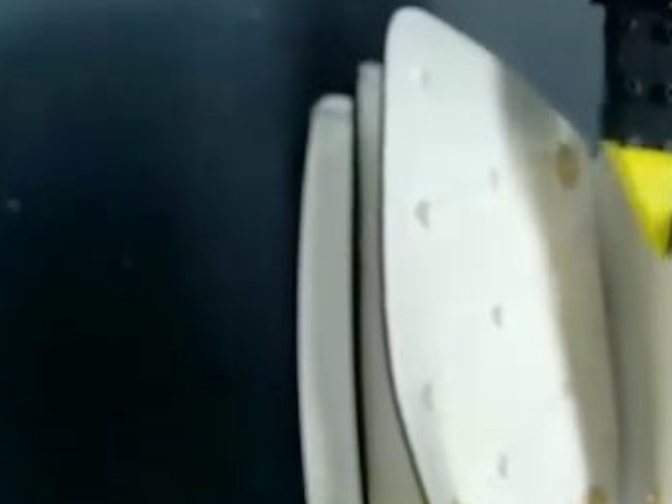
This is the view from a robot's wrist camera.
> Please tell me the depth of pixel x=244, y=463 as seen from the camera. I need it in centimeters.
About 12.2cm.
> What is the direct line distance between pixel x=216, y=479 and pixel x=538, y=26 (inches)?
About 15.2in.
